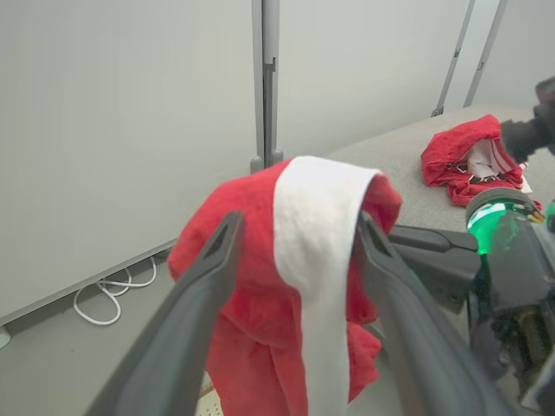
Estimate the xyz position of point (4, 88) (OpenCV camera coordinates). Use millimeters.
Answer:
(-425, -186, 453)

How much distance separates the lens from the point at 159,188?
27.56 inches

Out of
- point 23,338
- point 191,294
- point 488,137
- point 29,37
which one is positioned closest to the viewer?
point 191,294

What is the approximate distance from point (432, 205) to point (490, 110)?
2.328 ft

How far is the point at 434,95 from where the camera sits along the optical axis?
129.2 cm

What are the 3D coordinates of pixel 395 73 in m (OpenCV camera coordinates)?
(0.455, -0.524, 1.030)

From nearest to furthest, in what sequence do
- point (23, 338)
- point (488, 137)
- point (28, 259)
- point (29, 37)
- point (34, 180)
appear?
1. point (488, 137)
2. point (29, 37)
3. point (34, 180)
4. point (28, 259)
5. point (23, 338)

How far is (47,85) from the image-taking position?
48.3 centimetres

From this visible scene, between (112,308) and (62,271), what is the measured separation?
0.142 m

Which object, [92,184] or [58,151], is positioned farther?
[92,184]

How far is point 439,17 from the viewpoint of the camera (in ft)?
3.318

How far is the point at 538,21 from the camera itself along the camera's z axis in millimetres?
893

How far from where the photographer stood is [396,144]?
622 mm

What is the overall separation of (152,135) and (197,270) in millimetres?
626

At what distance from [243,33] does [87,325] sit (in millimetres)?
759

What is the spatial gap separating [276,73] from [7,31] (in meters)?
0.517

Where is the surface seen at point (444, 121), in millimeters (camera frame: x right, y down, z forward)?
(484, -251, 762)

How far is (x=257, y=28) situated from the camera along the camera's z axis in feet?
2.139

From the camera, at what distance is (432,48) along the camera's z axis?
1.089 m

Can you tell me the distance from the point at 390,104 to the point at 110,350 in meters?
1.210

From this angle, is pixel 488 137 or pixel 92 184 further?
pixel 92 184

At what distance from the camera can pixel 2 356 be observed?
0.626 metres

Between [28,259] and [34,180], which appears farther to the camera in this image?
[28,259]
